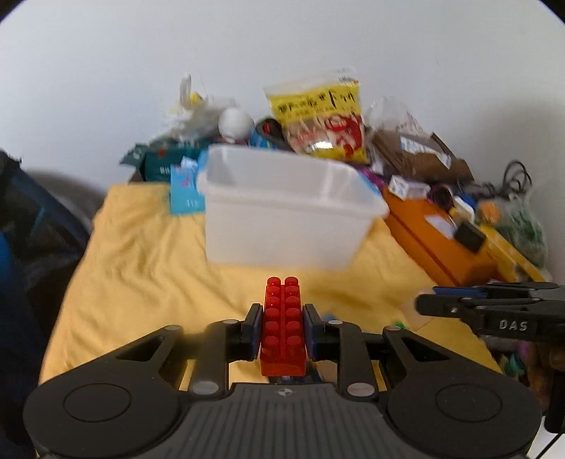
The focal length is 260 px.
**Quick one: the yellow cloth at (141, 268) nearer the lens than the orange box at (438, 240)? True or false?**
true

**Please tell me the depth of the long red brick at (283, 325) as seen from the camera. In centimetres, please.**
14 centimetres

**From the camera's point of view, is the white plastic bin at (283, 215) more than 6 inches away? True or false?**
true

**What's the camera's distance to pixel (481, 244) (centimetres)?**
41 centimetres

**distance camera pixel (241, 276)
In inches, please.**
15 inches

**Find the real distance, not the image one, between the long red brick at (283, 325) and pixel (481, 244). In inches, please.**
19 inches

